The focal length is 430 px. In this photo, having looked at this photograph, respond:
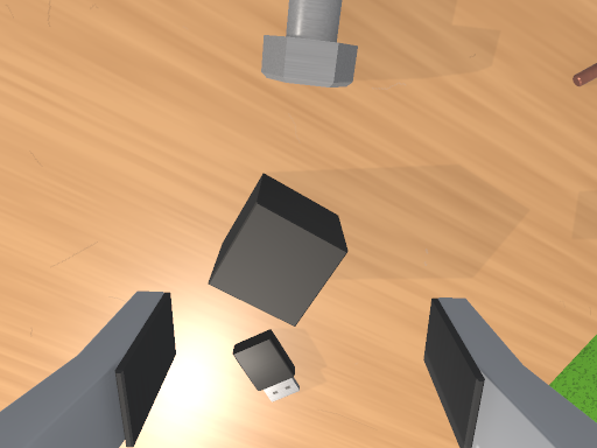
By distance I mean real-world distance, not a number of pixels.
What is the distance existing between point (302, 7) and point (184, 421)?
18.3cm

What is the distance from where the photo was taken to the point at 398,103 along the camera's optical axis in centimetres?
15.1

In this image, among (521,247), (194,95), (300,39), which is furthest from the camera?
(521,247)

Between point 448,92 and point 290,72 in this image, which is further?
point 448,92

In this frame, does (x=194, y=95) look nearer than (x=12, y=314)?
Yes

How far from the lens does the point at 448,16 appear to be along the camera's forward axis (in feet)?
0.463

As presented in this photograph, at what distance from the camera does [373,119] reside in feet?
0.503

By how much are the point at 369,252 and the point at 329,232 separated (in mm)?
37

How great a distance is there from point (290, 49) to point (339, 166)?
0.165 feet

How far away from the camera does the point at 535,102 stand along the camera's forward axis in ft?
0.498

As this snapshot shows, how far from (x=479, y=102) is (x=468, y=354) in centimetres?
10.1

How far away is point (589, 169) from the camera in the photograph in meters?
0.161

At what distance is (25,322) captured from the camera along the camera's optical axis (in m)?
0.183

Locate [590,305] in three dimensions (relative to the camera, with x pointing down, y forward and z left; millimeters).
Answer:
(34, 183, -123)

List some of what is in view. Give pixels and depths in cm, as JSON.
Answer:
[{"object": "plug", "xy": [267, 365], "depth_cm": 18.4}, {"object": "cube", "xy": [279, 251], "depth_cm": 13.6}]

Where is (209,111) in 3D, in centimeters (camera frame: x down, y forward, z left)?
(-3.9, 15.1, 3.1)

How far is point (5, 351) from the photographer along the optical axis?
18.8cm

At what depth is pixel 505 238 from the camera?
0.171 metres
